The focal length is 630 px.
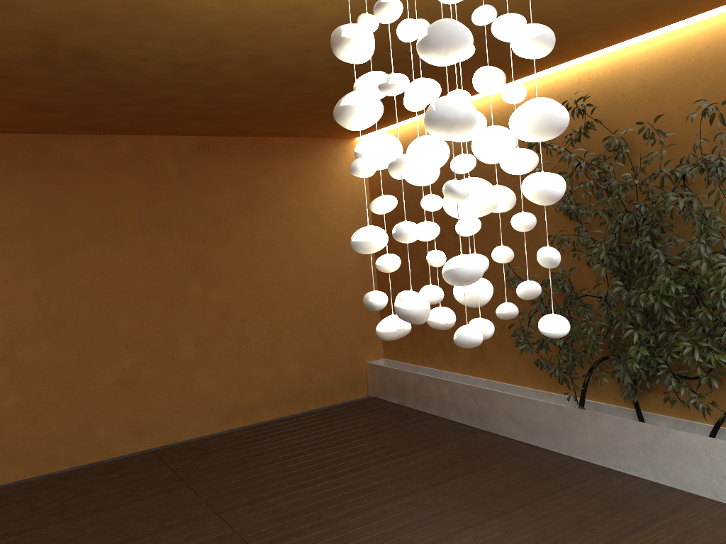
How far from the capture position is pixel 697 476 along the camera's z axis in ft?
13.1

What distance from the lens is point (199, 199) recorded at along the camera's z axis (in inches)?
248

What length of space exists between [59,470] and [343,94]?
4.14m

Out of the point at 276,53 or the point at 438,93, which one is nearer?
the point at 438,93

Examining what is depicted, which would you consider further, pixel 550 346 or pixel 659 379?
pixel 550 346

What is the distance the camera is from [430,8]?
3.33m

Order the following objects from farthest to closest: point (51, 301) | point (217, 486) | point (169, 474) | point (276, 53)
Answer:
point (51, 301) → point (169, 474) → point (217, 486) → point (276, 53)

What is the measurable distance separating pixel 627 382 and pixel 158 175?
452 centimetres

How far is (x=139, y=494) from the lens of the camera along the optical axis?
485 centimetres

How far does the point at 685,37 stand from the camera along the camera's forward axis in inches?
159

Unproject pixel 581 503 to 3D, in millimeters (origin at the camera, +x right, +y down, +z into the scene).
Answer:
(1403, 1485, 4032)

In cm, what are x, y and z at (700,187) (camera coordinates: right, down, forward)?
(217, -55, 405)

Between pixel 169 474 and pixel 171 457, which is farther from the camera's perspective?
pixel 171 457

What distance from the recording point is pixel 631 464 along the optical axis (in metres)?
4.40

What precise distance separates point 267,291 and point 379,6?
17.1 ft

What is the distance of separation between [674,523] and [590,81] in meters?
3.05

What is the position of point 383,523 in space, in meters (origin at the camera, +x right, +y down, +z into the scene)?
(0.13, 1.60, 3.98)

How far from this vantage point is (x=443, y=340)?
6.46 m

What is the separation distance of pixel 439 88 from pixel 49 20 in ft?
6.80

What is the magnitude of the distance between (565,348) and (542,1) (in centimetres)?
255

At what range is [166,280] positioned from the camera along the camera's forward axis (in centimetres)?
613

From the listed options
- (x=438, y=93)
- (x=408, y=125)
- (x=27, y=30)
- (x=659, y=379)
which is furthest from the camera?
(x=408, y=125)

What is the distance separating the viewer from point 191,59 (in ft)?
12.5
